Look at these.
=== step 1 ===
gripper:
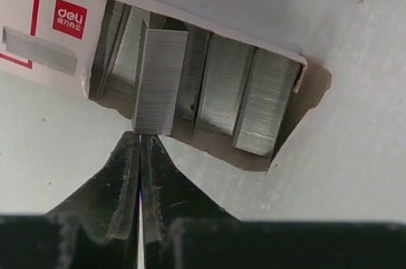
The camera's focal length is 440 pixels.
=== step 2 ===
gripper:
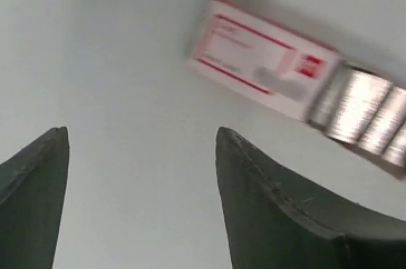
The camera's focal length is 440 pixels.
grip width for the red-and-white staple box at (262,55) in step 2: 3.8 cm
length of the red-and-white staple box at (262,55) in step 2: 6.8 cm
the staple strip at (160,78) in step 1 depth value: 12.5 cm
